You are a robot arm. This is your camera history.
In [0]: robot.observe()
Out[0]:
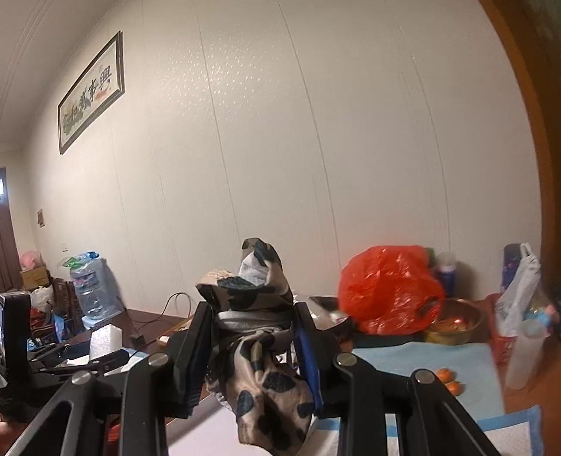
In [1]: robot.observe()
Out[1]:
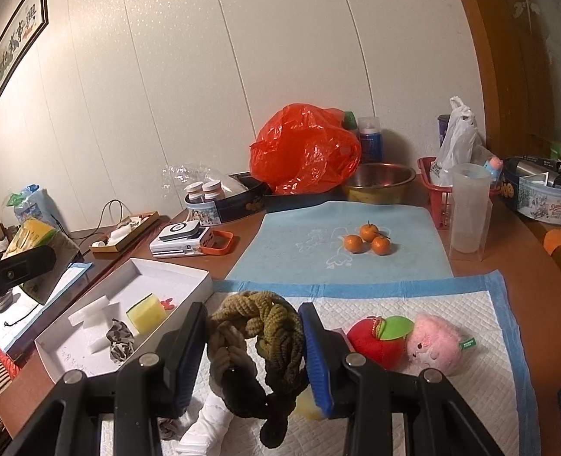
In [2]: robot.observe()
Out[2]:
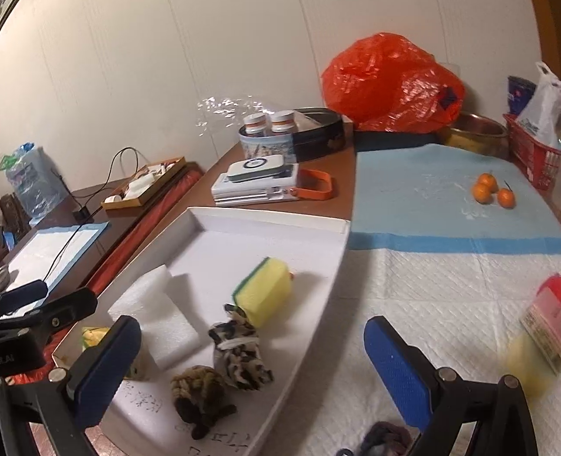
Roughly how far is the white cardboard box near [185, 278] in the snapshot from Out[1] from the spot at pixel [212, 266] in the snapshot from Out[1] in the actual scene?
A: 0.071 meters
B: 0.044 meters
A
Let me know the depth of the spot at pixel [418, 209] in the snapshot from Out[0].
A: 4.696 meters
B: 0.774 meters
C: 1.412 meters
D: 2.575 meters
B
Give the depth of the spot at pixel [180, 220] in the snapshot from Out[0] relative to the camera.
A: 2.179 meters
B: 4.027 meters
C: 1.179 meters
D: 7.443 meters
C
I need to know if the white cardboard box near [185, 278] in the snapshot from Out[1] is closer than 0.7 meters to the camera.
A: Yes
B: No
A
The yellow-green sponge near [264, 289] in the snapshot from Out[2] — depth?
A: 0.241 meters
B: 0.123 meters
A
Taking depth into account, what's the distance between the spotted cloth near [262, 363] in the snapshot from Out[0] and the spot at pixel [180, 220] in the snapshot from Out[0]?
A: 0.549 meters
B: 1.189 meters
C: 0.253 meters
B
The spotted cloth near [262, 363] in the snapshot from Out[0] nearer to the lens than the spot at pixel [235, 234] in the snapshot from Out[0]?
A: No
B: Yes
B
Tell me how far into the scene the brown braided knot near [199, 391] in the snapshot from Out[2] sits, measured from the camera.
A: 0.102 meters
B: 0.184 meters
B
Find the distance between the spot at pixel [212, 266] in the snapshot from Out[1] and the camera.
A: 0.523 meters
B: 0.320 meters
A
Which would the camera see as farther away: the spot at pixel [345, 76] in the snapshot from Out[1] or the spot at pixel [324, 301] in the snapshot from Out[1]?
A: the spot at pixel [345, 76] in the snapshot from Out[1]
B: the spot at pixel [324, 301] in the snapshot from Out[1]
A
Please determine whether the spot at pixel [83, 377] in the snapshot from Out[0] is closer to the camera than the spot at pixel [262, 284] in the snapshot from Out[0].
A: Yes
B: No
A
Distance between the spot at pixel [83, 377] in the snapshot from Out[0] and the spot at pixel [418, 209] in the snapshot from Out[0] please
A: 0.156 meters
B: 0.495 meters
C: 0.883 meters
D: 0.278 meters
C
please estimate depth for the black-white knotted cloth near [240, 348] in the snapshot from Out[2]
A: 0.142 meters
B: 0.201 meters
B
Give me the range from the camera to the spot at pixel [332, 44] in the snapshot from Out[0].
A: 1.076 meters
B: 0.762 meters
B
